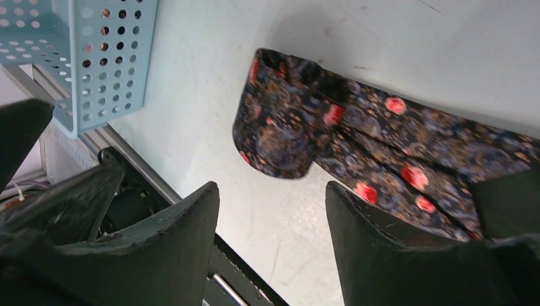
Say how far the tool tip is from the fabric located at column 405, row 152.
Options: 6 cm | 10 cm

10 cm

How far away is the basket located at column 83, row 37 from the hand's fingertips?
Options: 21 cm | 11 cm

21 cm

Sideways, where's the pink flower located at column 394, row 103 compared to the fingertips?
Options: left 8 cm | right 8 cm

right 8 cm

How far forward is the pink flower located at column 394, row 103, measured from the fingertips along where the gripper points?
Options: 6 cm | 3 cm

6 cm

